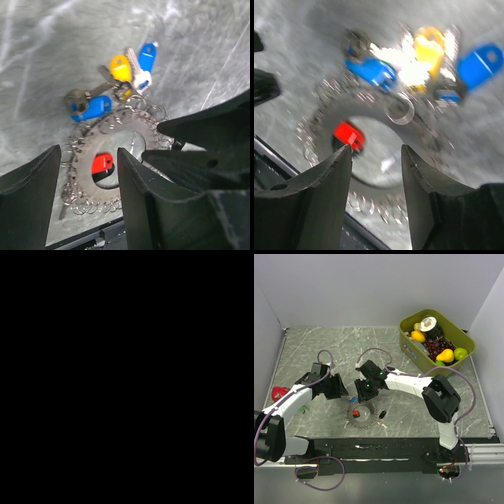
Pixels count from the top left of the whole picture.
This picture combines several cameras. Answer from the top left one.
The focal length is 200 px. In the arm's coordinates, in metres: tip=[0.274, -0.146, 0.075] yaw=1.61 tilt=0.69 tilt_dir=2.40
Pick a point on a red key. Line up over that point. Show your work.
Red key: pixel (102, 164)
Spot straight below the gripper: (57, 120)
Error right in the picture ≈ 0.051 m
Error up in the picture ≈ -0.065 m
Picture right, in the arm's axes = (cos(yaw), sin(yaw)) = (cos(1.61), sin(1.61)) = (-0.039, 0.999)
Picture up, in the arm's axes = (-sin(yaw), cos(yaw)) = (-0.999, -0.039)
Move = error right * picture right + error up * picture up = 0.051 * (-0.039, 0.999) + (-0.065) * (-0.999, -0.039) = (0.063, 0.053) m
Goal = tip + move = (0.274, -0.146) + (0.063, 0.053) = (0.337, -0.093) m
Distance to move = sqrt(0.063^2 + 0.053^2) = 0.082 m
Already lined up (within 0.02 m)? 0.082 >= 0.02, so no
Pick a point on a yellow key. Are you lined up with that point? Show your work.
Yellow key: pixel (120, 67)
Spot straight below the gripper: (57, 120)
Error right in the picture ≈ 0.070 m
Error up in the picture ≈ 0.047 m
Picture right, in the arm's axes = (cos(yaw), sin(yaw)) = (cos(1.61), sin(1.61)) = (-0.039, 0.999)
Picture up, in the arm's axes = (-sin(yaw), cos(yaw)) = (-0.999, -0.039)
Move = error right * picture right + error up * picture up = 0.070 * (-0.039, 0.999) + 0.047 * (-0.999, -0.039) = (-0.050, 0.068) m
Goal = tip + move = (0.274, -0.146) + (-0.050, 0.068) = (0.224, -0.078) m
Distance to move = sqrt((-0.050)^2 + 0.068^2) = 0.084 m
Lined up (within 0.02 m)? 0.084 >= 0.02, so no
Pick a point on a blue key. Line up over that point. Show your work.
Blue key: pixel (94, 107)
Spot straight below the gripper: (57, 120)
Error right in the picture ≈ 0.039 m
Error up in the picture ≈ 0.009 m
Picture right, in the arm's axes = (cos(yaw), sin(yaw)) = (cos(1.61), sin(1.61)) = (-0.039, 0.999)
Picture up, in the arm's axes = (-sin(yaw), cos(yaw)) = (-0.999, -0.039)
Move = error right * picture right + error up * picture up = 0.039 * (-0.039, 0.999) + 0.009 * (-0.999, -0.039) = (-0.011, 0.039) m
Goal = tip + move = (0.274, -0.146) + (-0.011, 0.039) = (0.263, -0.107) m
Distance to move = sqrt((-0.011)^2 + 0.039^2) = 0.041 m
Already lined up (within 0.02 m)? 0.041 >= 0.02, so no
